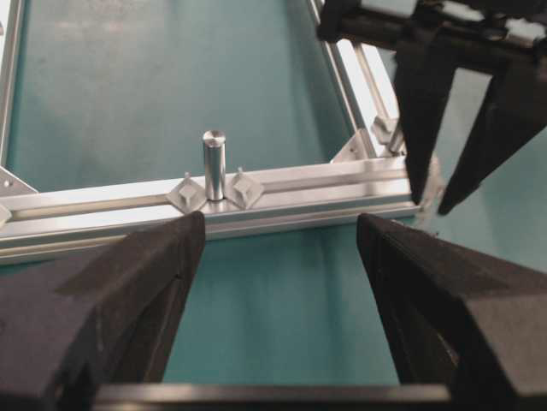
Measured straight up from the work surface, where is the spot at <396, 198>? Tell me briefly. Its height is 2.2cm.
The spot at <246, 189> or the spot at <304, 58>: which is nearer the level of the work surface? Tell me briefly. The spot at <304, 58> is lower.
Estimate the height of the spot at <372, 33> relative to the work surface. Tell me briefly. Its height is 12.9cm.
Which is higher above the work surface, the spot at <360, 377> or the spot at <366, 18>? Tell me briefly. The spot at <366, 18> is higher.
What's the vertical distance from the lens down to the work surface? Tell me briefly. The camera is at 30.4cm.
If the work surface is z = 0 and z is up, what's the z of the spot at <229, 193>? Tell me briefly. It's 3.3cm up.
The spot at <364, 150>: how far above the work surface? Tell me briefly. Its height is 2.3cm.
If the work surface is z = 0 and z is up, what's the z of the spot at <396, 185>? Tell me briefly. It's 2.5cm up.
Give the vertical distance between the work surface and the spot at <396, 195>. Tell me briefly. Its height is 2.5cm.
